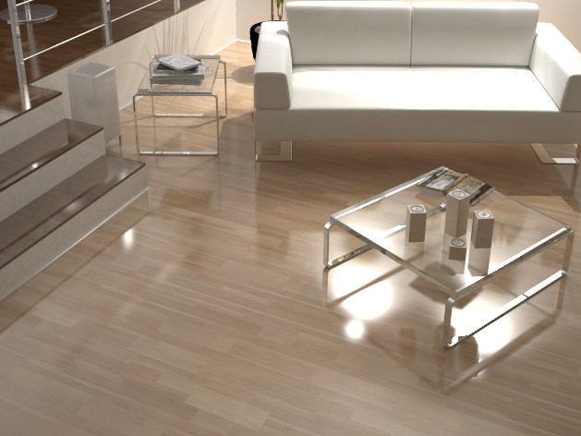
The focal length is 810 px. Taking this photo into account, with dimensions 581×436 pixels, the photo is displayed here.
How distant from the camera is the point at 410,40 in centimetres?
459

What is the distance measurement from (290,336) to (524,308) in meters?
0.96

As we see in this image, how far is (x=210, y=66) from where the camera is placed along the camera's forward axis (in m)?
4.62

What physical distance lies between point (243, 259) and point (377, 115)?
109 centimetres

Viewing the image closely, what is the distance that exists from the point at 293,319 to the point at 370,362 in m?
0.38

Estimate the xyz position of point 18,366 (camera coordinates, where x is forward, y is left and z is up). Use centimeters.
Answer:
(306, 100, -54)

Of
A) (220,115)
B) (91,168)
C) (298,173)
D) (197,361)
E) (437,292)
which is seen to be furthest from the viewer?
(220,115)

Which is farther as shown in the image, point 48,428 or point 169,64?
point 169,64

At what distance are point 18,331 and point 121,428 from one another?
0.70m

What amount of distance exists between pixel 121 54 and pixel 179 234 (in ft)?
5.39

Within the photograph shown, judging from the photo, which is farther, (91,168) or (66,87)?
(66,87)

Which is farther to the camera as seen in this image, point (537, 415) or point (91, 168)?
point (91, 168)

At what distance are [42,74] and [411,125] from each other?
202 cm

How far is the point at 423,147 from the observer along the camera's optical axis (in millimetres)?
4623

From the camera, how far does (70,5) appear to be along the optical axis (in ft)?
18.1

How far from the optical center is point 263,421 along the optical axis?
2.84 meters

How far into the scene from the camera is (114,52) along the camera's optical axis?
4865mm

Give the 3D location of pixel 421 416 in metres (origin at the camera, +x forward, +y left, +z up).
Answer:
(2.86, -0.44, -0.66)

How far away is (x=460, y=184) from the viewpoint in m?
3.63

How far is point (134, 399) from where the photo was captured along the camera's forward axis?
292 centimetres

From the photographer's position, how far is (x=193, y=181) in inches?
168

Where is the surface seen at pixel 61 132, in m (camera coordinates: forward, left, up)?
(4.07, 1.16, 0.43)

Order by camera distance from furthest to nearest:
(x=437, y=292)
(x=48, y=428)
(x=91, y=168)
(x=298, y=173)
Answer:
(x=298, y=173) → (x=91, y=168) → (x=437, y=292) → (x=48, y=428)
